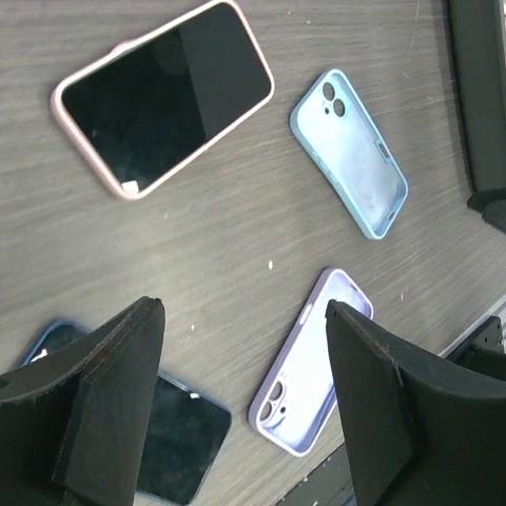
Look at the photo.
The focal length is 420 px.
Q: Current distance from fingertips to the blue-edged phone at pixel <190, 426> in centimeters? Roughly is fine.
A: From the fingertips, the distance to the blue-edged phone at pixel <190, 426> comes to 17 centimeters.
Q: What's the forward offset of the light blue case at pixel <347, 147> from the fingertips along the tool axis in centimeters? Roughly is fine.
A: Ignoring sideways offset, the light blue case at pixel <347, 147> is ahead of the fingertips along the gripper's axis by 23 centimeters.
Q: how much left or right till im lined up with the light blue case at pixel <347, 147>
In centimeters, please. Roughly is fine.
A: The arm's lateral step to align the jaws with the light blue case at pixel <347, 147> is 9 centimeters right.
